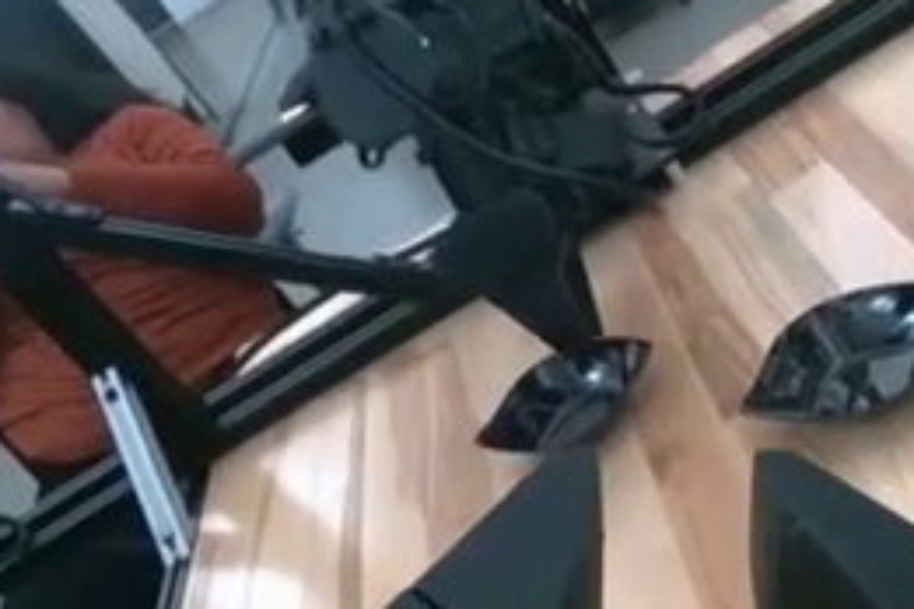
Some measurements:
Planning a pinch grasp on the glossy black mini plate at (562, 404): how wide is it?
8.5 cm.
Give me the range from the camera to the rounded mini shaped plate at (859, 344).
50.7 cm.
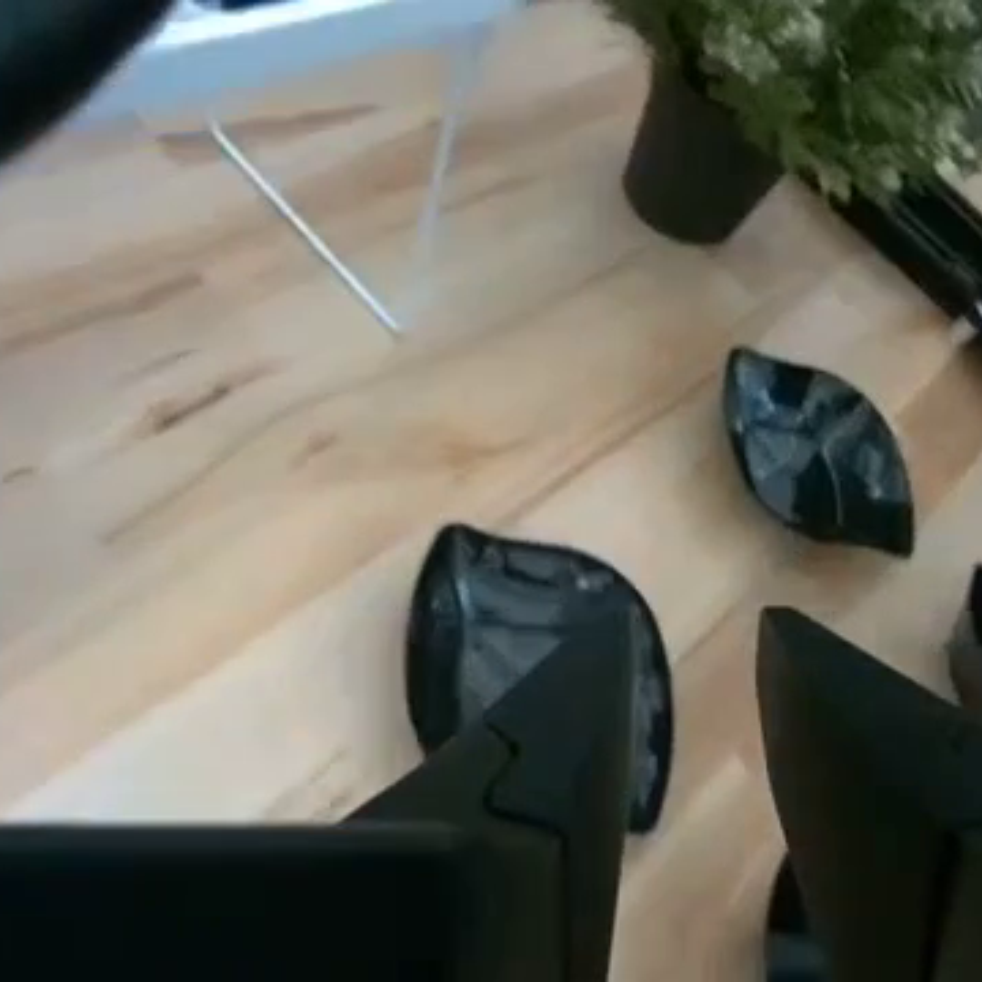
Planning a pinch grasp on the pointed black plate at (811, 437): how wide is it?
8.0 cm.
Give me the range from the camera to the pointed black plate at (811, 437).
36.6 cm.
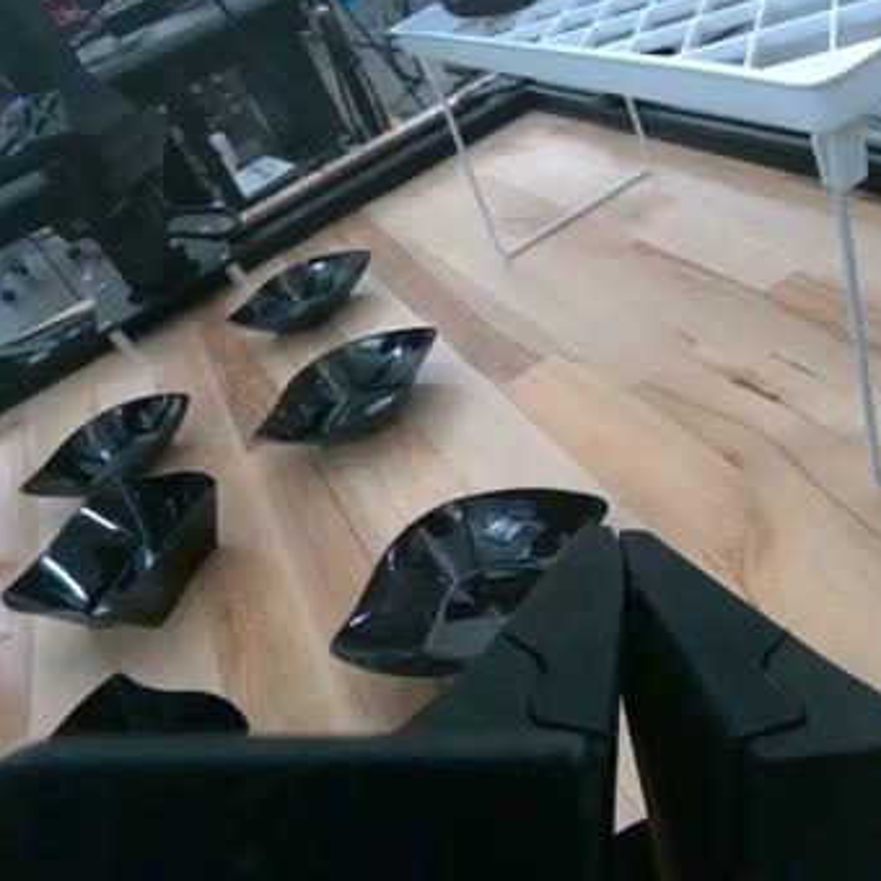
Give me the range from the camera to the white lattice rack at (776, 37).
26.5 cm.
